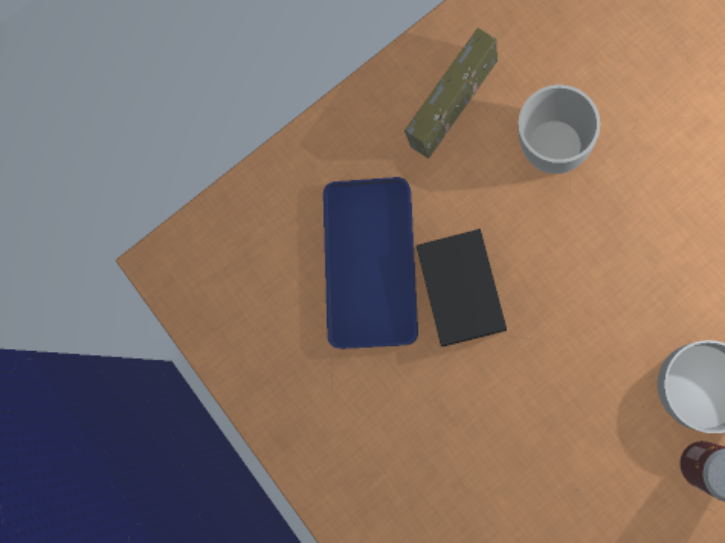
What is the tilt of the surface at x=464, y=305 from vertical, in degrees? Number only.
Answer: 90
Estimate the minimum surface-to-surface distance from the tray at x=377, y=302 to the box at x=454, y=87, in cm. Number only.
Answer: 4
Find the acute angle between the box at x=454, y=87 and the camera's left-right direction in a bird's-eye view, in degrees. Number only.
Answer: 54
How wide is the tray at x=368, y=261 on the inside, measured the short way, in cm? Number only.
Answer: 10
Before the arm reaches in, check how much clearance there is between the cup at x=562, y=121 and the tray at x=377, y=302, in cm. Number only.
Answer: 15
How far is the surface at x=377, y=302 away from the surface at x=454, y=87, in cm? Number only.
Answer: 28
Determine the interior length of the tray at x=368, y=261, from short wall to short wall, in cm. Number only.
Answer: 20
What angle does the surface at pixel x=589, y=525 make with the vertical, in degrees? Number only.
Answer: 90
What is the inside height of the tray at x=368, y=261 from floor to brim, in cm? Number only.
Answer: 2
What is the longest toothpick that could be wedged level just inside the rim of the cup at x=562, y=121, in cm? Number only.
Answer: 9
